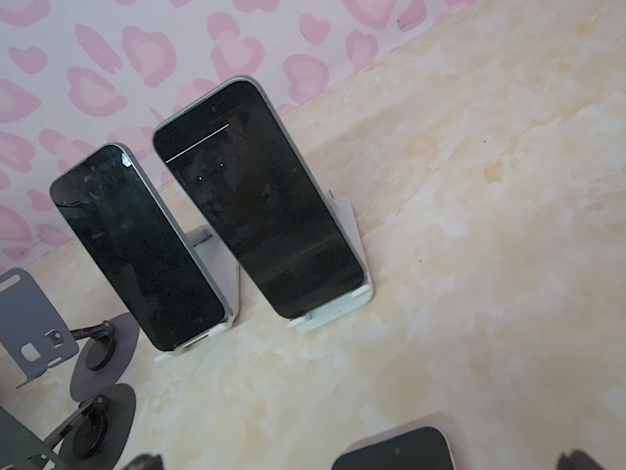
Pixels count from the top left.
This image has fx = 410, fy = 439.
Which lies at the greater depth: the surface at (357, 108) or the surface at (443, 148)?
the surface at (357, 108)
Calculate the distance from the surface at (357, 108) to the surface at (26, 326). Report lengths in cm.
approx. 36.0 cm
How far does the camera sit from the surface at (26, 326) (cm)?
approx. 36.9 cm
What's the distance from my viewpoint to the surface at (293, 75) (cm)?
approx. 53.1 cm
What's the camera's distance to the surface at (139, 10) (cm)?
approx. 47.7 cm
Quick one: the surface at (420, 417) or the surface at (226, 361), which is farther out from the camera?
the surface at (226, 361)
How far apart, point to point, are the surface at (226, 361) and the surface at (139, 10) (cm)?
approx. 37.5 cm
